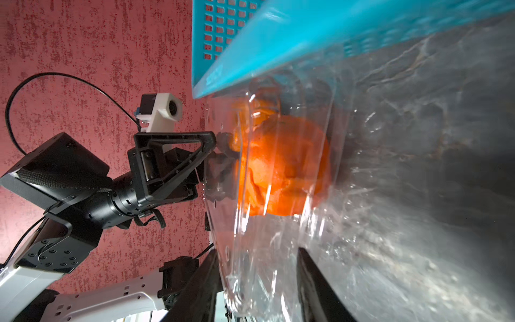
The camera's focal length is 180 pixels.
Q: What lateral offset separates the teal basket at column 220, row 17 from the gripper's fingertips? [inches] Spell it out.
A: Two inches to the left
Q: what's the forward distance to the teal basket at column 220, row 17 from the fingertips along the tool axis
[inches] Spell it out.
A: Nine inches
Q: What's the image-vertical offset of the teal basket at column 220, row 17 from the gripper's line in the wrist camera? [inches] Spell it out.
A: Five inches up
